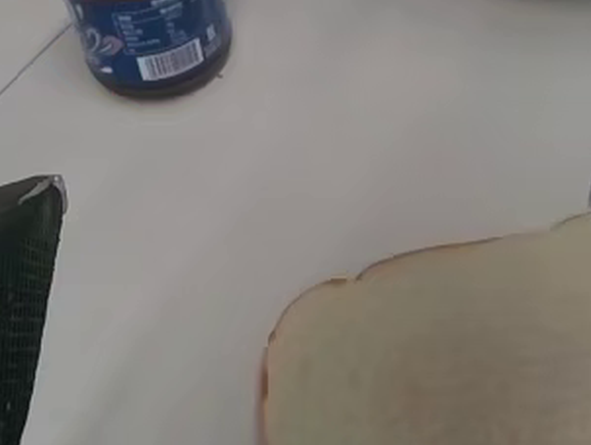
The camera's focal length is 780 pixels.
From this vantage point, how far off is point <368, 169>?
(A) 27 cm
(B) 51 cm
A
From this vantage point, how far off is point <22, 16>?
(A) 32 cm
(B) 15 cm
A
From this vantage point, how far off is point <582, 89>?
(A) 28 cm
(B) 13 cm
A
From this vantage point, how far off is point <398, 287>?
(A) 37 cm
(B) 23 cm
B
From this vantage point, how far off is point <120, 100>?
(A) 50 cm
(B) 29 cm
B
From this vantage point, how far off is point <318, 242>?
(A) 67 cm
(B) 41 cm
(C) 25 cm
C
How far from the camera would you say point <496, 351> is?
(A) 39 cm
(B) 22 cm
B
